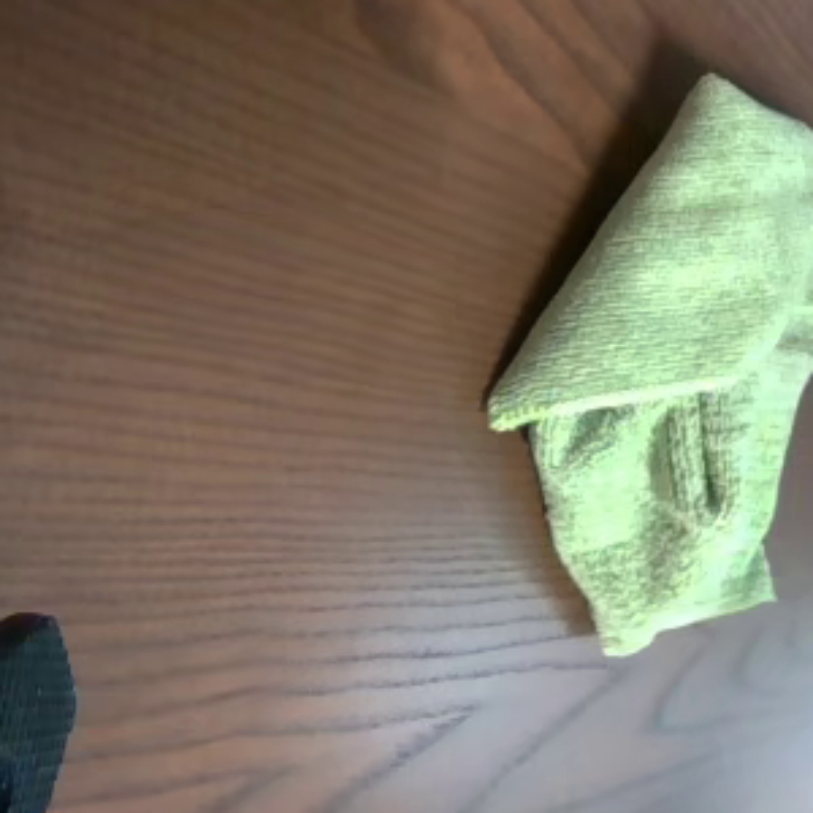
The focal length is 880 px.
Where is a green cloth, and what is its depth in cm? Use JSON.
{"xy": [651, 386], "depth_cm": 27.7}
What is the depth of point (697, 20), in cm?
30.1
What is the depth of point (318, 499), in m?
0.223
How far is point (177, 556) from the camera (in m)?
0.194
